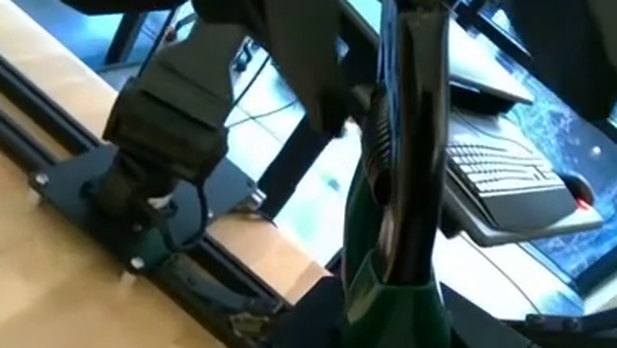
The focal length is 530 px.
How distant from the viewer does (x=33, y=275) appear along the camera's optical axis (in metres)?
0.40

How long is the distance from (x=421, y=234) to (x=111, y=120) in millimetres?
368

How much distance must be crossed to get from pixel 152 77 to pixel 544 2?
332 mm

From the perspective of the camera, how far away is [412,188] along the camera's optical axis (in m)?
0.07

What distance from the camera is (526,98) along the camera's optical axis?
1.25 metres

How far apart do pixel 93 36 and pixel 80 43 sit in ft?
0.35

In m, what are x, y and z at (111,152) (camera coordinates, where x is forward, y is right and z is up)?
(0.504, -0.184, 0.019)

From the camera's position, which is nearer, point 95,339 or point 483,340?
point 483,340

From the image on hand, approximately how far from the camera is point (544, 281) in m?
3.03

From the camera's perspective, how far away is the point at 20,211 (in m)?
0.44

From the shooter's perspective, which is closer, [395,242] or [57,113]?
[395,242]

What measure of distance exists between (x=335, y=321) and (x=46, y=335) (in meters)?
0.36

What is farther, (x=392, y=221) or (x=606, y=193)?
(x=606, y=193)

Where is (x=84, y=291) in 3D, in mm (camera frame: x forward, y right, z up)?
(415, -176, -93)

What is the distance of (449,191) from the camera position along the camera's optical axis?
804 mm

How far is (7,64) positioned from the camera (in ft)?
1.76

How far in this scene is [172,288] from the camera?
450mm

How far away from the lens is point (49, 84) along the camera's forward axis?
0.56 m

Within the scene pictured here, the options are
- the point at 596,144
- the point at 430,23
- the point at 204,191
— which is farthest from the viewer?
the point at 596,144

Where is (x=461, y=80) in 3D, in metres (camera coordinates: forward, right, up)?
(1.071, 0.309, 0.187)

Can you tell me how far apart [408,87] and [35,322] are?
0.39 meters

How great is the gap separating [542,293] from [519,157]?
7.066ft

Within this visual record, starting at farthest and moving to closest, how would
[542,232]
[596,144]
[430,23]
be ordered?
[596,144]
[542,232]
[430,23]
